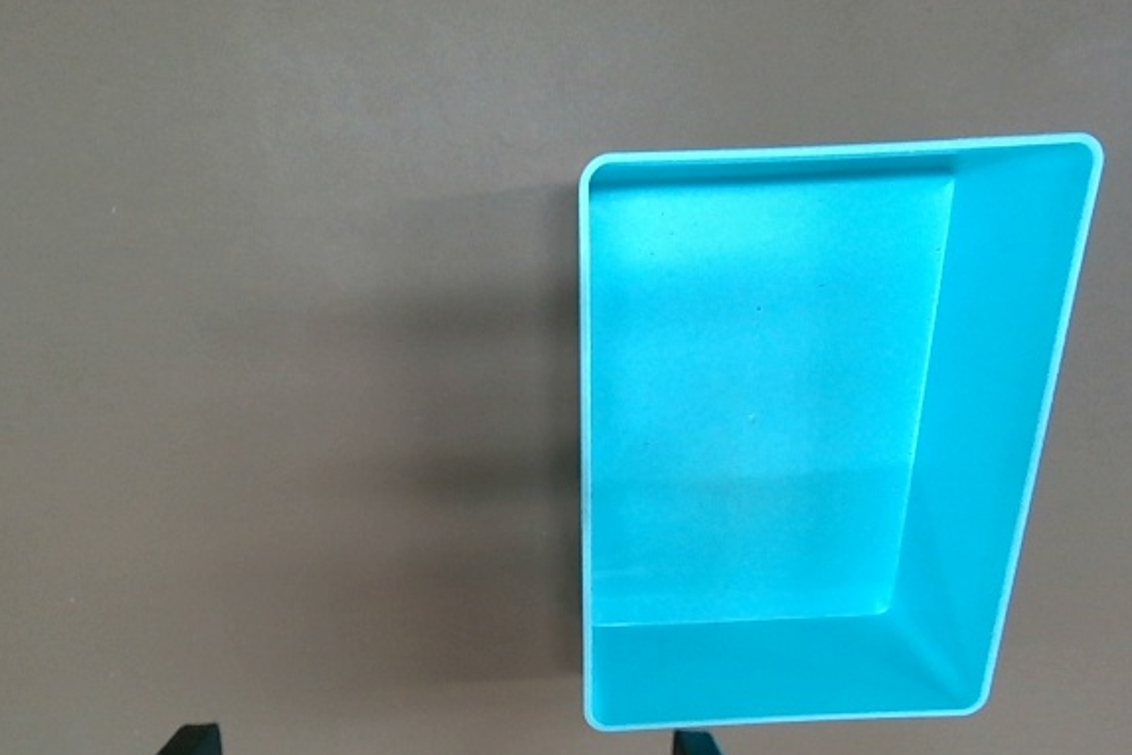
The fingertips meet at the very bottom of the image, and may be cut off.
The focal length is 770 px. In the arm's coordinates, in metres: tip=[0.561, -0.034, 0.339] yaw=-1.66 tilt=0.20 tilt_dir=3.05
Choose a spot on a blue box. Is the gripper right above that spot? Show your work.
Blue box: at (822, 335)
Where the gripper would land: (482, 397)
Offset right in the image ~ 0.212 m
Offset up in the image ~ 0.039 m
Image right, in the arm's axes = (cos(yaw), sin(yaw)) = (cos(-1.66), sin(-1.66)) = (-0.089, -0.996)
Image up, in the arm's axes = (-sin(yaw), cos(yaw)) = (0.996, -0.089)
Move = offset right * image right + offset up * image up = 0.212 * (-0.089, -0.996) + 0.039 * (0.996, -0.089) = (0.020, -0.215) m
Goal = tip + move = (0.561, -0.034) + (0.020, -0.215) = (0.581, -0.249) m
Distance to move = sqrt(0.020**2 + (-0.215)**2) = 0.216 m
Lined up (within 0.02 m)? 0.216 >= 0.02, so no
